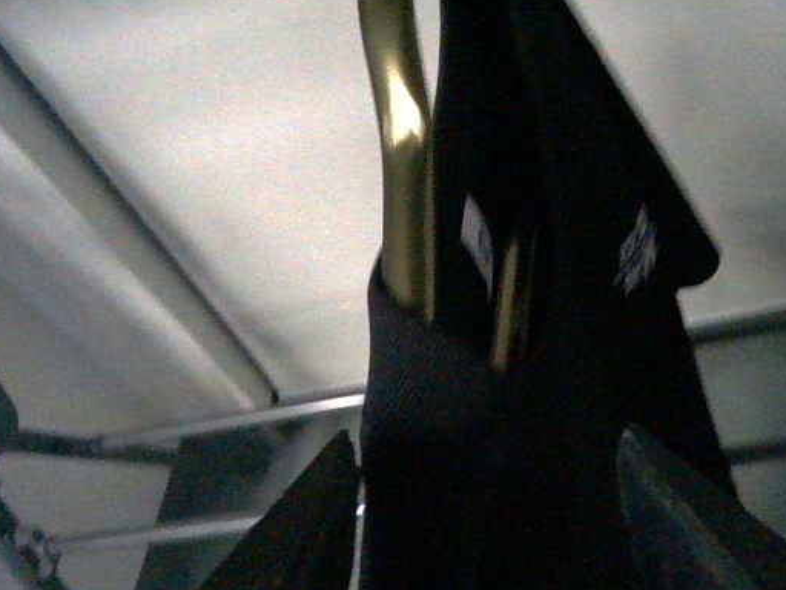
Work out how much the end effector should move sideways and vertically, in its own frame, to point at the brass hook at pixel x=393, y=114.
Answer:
left by 1.3 centimeters and up by 4.7 centimeters
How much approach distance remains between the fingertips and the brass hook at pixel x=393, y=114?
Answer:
around 2.6 centimeters
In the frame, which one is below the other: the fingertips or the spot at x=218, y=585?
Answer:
the spot at x=218, y=585
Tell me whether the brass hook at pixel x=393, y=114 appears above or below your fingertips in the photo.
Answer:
above
